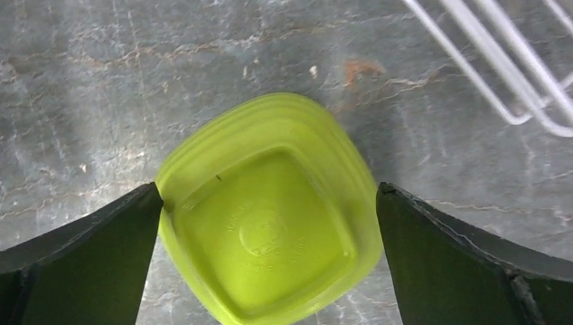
What's the range from the camera to pixel (545, 246), in m?

0.198m

What's the range from the camera to pixel (38, 221), in m?

0.192m

What's the range from the camera to pixel (397, 0), in m?

0.185m

What's the range from the camera to pixel (409, 271), in m?

0.114m

What's the range from the camera to pixel (242, 91), in m?

0.188m

What's the range from the camera to pixel (514, 246), in m?

0.091m

